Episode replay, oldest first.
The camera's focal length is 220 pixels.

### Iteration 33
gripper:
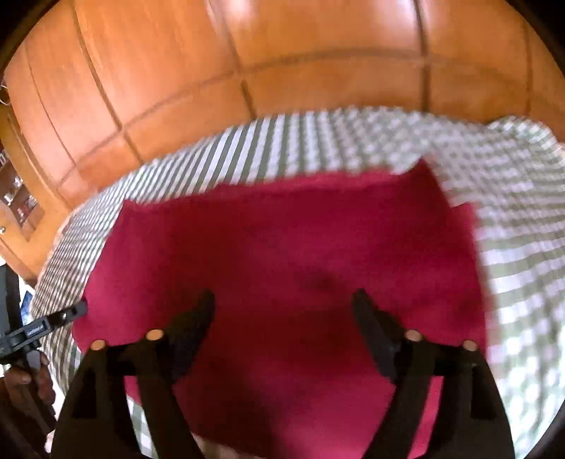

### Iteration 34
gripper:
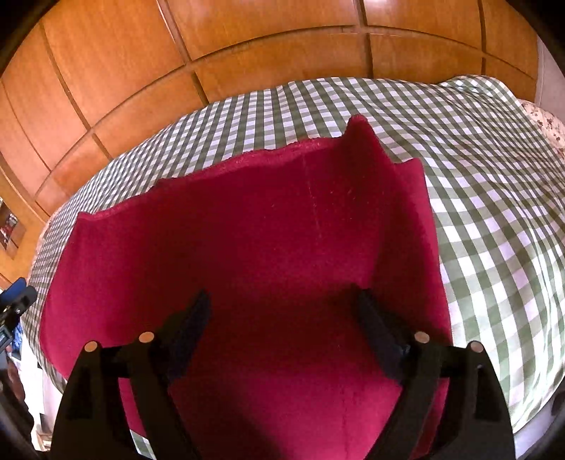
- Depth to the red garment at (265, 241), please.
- 6.0 inches
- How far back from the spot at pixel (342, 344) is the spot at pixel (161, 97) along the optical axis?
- 11.7 inches
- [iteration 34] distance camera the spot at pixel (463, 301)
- 4.1 inches
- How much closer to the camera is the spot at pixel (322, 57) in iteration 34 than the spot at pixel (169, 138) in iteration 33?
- 5.6 inches
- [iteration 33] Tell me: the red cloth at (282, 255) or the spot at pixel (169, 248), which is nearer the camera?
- the red cloth at (282, 255)
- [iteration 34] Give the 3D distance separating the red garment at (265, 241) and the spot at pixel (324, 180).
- 2.7 inches
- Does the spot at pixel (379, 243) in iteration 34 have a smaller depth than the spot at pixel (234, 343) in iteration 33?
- yes
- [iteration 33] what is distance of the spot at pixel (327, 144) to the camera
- 11.7 inches
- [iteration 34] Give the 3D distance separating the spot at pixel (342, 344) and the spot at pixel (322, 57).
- 20.3 inches
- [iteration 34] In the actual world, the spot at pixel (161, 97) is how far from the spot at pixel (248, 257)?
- 20.4 inches
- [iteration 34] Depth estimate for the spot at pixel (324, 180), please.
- 6.6 inches
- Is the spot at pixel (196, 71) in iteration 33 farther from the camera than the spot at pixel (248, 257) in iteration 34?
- yes
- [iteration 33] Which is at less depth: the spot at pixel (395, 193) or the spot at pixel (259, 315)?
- the spot at pixel (259, 315)
